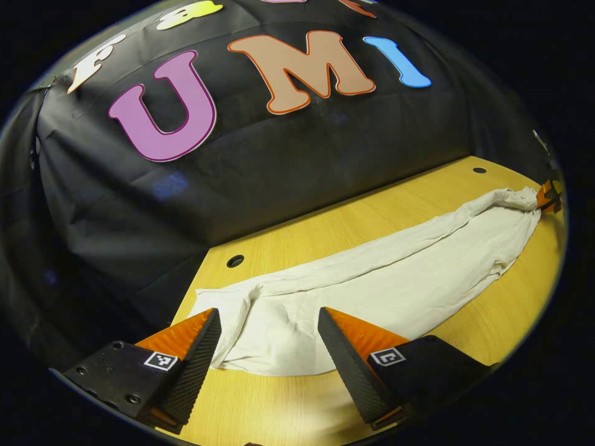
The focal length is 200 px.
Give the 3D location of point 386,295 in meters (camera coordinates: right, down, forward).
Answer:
(0.129, 0.113, 0.243)

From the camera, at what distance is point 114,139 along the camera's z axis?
31.2 cm

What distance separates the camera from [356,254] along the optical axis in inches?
13.94

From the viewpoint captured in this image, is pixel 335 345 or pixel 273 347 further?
pixel 273 347

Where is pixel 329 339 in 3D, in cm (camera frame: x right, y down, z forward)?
(2.5, 8.9, 11.3)

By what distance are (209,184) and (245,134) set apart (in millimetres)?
177

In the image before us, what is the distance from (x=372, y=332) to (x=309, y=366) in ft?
0.476

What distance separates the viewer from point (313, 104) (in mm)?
407

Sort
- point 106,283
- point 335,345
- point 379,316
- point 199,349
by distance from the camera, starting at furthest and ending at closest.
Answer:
point 106,283 > point 379,316 > point 335,345 > point 199,349

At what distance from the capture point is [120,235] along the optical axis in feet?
1.415

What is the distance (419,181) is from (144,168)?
81.1cm

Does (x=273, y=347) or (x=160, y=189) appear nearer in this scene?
(x=273, y=347)

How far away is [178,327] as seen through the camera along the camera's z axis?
0.306 feet

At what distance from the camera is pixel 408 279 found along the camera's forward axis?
250 mm

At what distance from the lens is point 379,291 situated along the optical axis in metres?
0.256

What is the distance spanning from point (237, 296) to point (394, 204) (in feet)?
1.486

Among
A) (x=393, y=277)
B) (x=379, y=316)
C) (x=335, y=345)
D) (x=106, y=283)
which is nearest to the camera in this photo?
(x=335, y=345)

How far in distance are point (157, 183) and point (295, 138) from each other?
39.5 cm

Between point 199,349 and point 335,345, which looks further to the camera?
point 335,345

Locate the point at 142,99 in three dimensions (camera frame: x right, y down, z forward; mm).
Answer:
(-367, -365, 285)

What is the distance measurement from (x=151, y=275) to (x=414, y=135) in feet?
3.257

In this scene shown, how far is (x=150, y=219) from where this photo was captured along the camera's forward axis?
0.472 meters

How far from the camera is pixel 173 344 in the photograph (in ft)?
0.239
